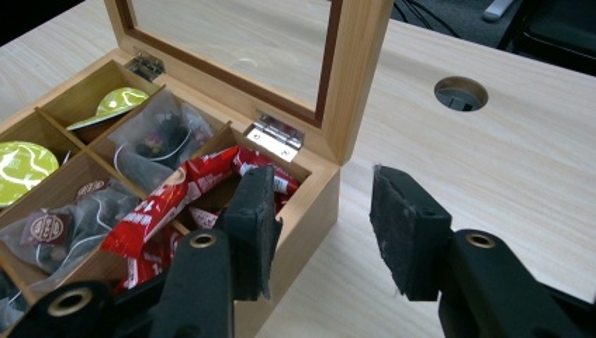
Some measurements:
- From the spot at (137, 213), how far is the red foil packets at (175, 193) (cm)?
- 2.1 cm
- From this vantage point, how far off is the red foil packets at (175, 193) (cm)?
- 16.6 cm
- please estimate depth for the spot at (568, 96)
Give it in cm.
- 28.8 cm
- which one closer to camera, the spot at (468, 44) or the spot at (34, 203)?
- the spot at (34, 203)
- closer to camera: the spot at (137, 213) or the spot at (304, 31)?
- the spot at (137, 213)
- How far off is the spot at (279, 37) from whoever took this picture (cm)?
- 37.8 cm
- Using depth, how far is the spot at (468, 44) from the spot at (568, 96) (cm)?
- 11.0 cm
- Find the distance between the spot at (401, 304) and the camera. Give it in cm.
- 20.2 cm
